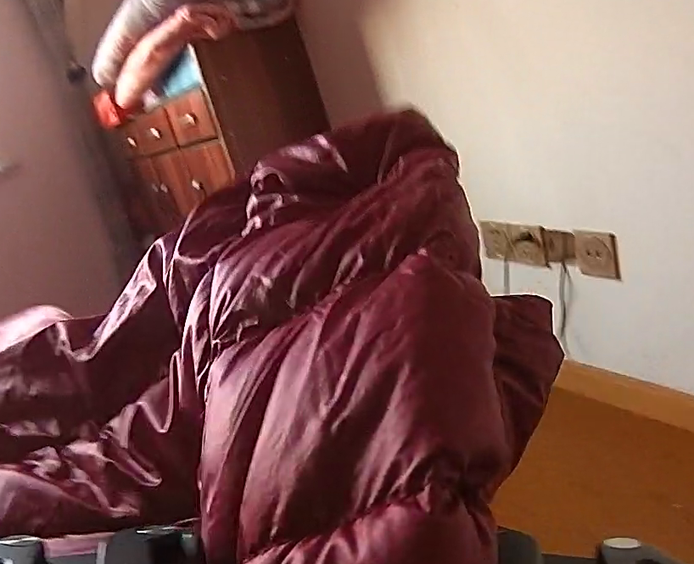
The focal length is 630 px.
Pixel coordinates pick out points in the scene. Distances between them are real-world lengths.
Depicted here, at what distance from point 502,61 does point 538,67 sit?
7.8cm

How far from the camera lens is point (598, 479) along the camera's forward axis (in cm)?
104.7

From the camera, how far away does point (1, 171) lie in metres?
2.096

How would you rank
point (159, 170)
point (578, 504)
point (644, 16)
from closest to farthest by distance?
point (644, 16) → point (578, 504) → point (159, 170)

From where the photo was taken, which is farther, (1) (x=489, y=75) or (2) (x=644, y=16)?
(1) (x=489, y=75)

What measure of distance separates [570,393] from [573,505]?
0.324m

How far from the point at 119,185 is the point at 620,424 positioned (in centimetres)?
191.9

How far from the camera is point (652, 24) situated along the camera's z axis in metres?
0.758

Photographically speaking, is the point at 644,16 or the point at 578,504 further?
the point at 578,504

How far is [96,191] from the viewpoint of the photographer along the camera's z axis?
2.306 meters

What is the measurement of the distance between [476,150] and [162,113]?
0.936 m

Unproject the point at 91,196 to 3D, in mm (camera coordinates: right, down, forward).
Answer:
(-996, -359, 2298)

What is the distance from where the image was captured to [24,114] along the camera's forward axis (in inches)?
83.40

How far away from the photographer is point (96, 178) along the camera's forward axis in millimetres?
2299

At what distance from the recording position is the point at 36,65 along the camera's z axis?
2.111m

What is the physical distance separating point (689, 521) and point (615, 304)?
41.0cm

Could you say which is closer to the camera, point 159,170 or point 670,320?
point 670,320

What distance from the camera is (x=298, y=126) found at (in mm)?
1545

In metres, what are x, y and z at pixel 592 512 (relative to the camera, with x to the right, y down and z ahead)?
(0.432, 0.391, 0.974)

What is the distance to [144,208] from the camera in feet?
7.045

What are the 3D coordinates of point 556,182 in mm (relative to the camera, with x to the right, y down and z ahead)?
(367, -183, 1056)

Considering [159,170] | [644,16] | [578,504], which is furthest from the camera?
[159,170]

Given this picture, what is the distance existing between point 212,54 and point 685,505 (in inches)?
54.20
